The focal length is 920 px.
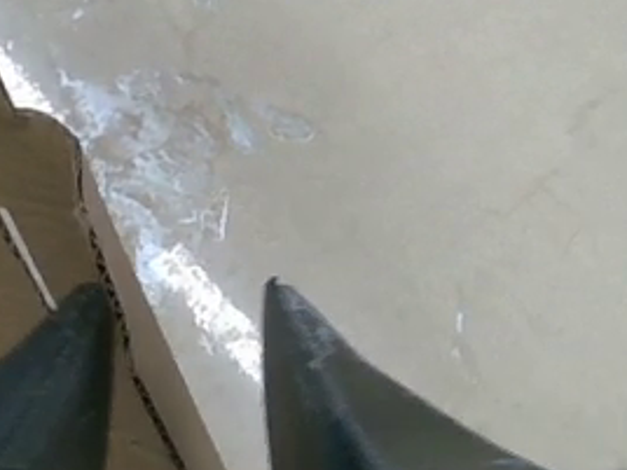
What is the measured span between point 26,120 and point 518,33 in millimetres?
350

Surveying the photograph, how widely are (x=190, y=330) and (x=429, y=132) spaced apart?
142 millimetres

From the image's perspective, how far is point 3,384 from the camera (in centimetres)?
9.4

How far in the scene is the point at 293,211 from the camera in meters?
0.413

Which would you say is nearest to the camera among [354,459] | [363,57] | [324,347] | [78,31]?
[354,459]

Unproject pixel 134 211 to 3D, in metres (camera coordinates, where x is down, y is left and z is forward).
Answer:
(-0.010, 0.079, 0.398)

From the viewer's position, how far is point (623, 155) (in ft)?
1.474

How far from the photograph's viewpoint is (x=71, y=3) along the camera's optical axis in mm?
404

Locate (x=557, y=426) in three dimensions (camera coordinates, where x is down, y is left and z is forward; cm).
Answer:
(8.4, -10.6, 42.5)

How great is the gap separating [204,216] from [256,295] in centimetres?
4.1

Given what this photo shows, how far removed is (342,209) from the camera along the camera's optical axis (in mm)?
418

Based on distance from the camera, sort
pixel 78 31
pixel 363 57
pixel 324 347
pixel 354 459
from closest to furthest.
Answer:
pixel 354 459
pixel 324 347
pixel 78 31
pixel 363 57

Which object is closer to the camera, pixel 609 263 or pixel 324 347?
pixel 324 347

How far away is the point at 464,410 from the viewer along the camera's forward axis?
16.42 inches

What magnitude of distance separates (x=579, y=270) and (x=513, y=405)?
2.72 inches

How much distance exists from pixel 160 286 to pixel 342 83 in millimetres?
125

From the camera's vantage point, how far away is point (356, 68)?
1.404 feet

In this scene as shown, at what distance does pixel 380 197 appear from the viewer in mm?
422

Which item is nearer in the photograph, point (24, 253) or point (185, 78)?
point (24, 253)

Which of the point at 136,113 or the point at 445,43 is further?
the point at 445,43

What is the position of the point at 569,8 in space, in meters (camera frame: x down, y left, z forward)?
(-0.109, -0.122, 0.454)

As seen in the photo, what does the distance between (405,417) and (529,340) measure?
349mm

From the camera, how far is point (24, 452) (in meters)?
0.076
